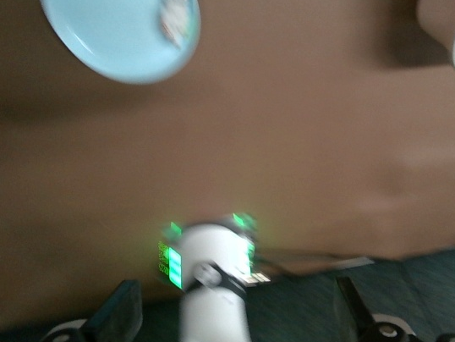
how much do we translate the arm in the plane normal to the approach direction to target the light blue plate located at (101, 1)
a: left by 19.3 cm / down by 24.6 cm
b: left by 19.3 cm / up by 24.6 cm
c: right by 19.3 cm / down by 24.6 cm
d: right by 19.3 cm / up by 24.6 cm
b

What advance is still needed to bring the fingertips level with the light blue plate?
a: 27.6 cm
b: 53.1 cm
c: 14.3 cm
a

